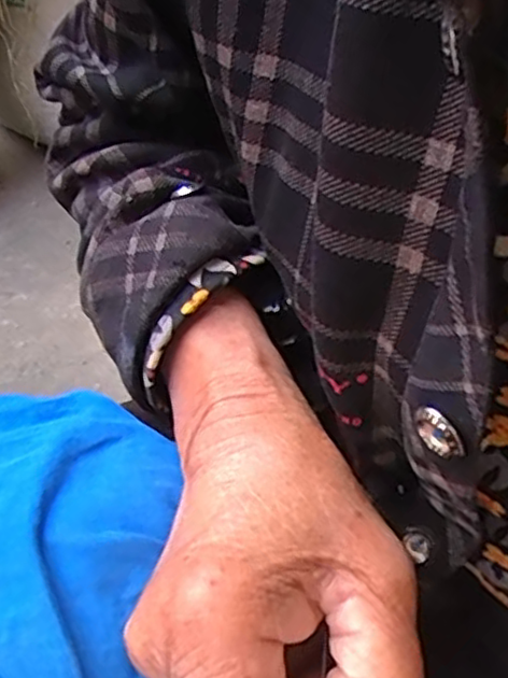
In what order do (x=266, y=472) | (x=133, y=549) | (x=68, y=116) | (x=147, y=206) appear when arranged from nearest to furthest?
(x=266, y=472) → (x=133, y=549) → (x=147, y=206) → (x=68, y=116)

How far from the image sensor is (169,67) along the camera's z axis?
26.0 centimetres

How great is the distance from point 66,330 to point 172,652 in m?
0.736

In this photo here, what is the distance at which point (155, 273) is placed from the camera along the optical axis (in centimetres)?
24.4

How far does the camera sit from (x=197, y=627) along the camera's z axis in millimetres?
163

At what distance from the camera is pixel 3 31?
1.004m

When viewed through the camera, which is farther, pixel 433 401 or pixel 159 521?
pixel 159 521

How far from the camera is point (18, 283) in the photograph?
946 mm

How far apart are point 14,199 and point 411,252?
1.061m

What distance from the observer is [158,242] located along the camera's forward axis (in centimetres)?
24.9

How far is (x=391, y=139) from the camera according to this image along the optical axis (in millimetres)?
162

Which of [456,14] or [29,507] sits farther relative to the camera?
[29,507]

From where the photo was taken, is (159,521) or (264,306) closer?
(159,521)

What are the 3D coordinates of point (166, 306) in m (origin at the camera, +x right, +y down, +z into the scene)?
(-0.031, -0.012, 0.242)

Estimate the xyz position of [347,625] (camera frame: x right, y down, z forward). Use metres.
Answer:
(0.022, 0.070, 0.179)

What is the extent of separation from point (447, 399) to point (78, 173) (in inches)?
7.83

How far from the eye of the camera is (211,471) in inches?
7.99

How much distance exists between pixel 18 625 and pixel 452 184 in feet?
0.538

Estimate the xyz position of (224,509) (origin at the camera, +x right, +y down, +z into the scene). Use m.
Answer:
(-0.008, 0.045, 0.187)

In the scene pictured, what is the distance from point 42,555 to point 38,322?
70.9cm

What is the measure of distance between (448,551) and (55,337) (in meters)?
0.692

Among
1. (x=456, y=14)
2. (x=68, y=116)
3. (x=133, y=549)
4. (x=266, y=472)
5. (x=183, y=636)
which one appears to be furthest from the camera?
(x=68, y=116)

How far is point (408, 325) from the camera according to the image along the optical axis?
18.2 centimetres
